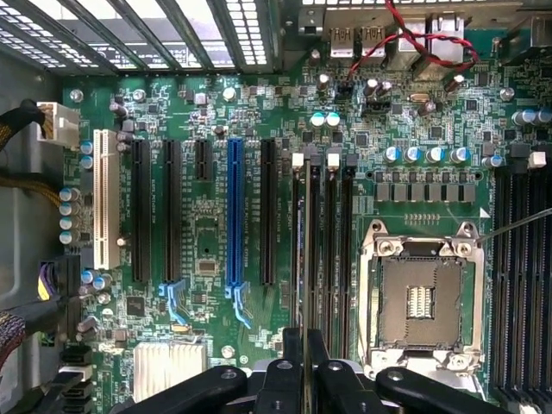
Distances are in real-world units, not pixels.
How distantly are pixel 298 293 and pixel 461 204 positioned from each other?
0.379 ft

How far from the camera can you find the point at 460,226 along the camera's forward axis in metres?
0.210

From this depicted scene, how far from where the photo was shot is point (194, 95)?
0.217 meters

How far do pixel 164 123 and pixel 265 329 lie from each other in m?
0.148

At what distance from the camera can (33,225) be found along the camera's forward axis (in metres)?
0.205

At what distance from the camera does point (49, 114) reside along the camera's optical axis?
195 mm

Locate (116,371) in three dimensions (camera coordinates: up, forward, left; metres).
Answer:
(-0.107, 0.225, 0.106)

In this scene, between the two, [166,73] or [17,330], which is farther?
[166,73]

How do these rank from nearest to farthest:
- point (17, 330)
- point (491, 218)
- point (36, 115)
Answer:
point (17, 330), point (36, 115), point (491, 218)

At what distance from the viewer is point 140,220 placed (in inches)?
8.36

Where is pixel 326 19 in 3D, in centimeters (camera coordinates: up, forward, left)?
(10.5, 18.5, -2.8)

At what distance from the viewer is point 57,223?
22.1cm

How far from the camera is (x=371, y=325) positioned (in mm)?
214

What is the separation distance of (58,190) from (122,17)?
0.123 m

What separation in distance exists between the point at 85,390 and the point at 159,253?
0.102 meters

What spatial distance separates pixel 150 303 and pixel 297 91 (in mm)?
167

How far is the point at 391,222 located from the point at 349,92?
0.083m

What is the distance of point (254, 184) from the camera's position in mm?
217

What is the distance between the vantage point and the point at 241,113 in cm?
21.6

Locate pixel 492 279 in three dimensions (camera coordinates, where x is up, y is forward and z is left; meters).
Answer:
(-0.043, 0.211, -0.136)

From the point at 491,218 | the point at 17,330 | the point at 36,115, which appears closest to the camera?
the point at 17,330

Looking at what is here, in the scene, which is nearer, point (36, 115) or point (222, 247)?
point (36, 115)

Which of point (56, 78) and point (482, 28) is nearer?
point (482, 28)
